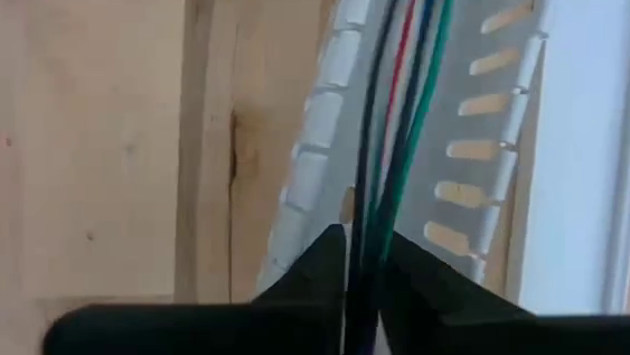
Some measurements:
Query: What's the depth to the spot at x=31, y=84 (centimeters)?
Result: The camera is 11.2 centimeters from the spot at x=31, y=84.
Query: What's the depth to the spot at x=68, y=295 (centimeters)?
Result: The camera is 11.9 centimeters from the spot at x=68, y=295.
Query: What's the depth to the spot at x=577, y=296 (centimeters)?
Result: The camera is 15.0 centimeters from the spot at x=577, y=296.
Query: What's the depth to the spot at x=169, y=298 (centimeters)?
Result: The camera is 12.4 centimeters from the spot at x=169, y=298.
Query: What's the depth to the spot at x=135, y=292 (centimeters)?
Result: The camera is 12.2 centimeters from the spot at x=135, y=292.
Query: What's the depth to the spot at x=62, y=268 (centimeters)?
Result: The camera is 11.8 centimeters from the spot at x=62, y=268.
